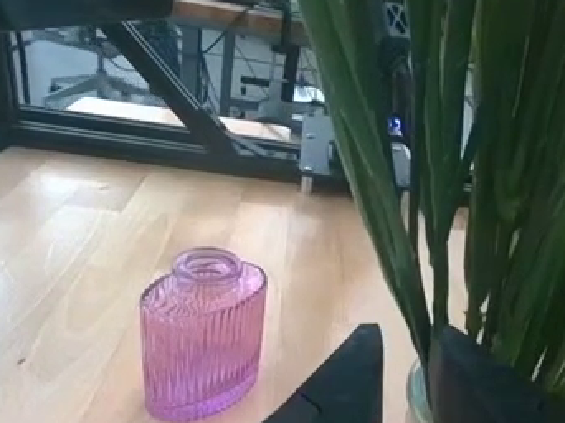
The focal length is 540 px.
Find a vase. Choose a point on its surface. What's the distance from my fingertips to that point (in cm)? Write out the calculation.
Where the fingertips would meet: at (411, 350), depth ~ 10.9 cm
Vase: at (205, 301), depth ~ 25.3 cm
Forward = object depth - fingertip depth = 25.3 - 10.9 = 14.4 cm
Right of the fingertips ~ -8.3 cm
Down from the fingertips ~ 0.1 cm
Total distance = sqrt(forward**2 + right**2 + down**2) = sqrt(14.4**2 + (-8.3)**2 + 0.1**2) = 16.6 cm
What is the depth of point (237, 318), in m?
0.264
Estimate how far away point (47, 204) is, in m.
0.434
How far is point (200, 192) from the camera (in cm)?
50.0
